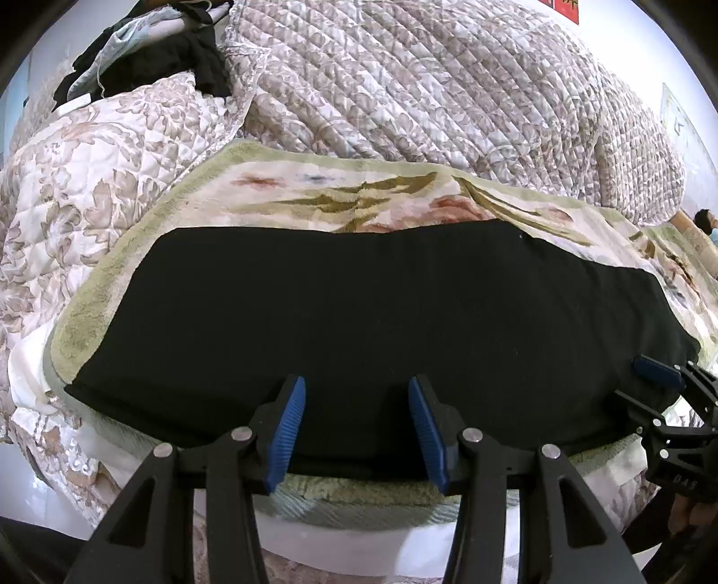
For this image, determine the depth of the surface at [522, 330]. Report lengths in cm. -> Approx. 15.3 centimeters.
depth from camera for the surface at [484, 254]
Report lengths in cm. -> Approx. 21.3 centimeters.
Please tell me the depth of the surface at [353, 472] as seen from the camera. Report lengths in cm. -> Approx. 9.8 centimeters.
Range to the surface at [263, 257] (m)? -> Approx. 0.175 meters.
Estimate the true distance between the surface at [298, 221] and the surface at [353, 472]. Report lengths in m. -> Approx. 0.214 meters.
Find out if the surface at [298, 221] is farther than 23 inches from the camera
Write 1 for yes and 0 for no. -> 0
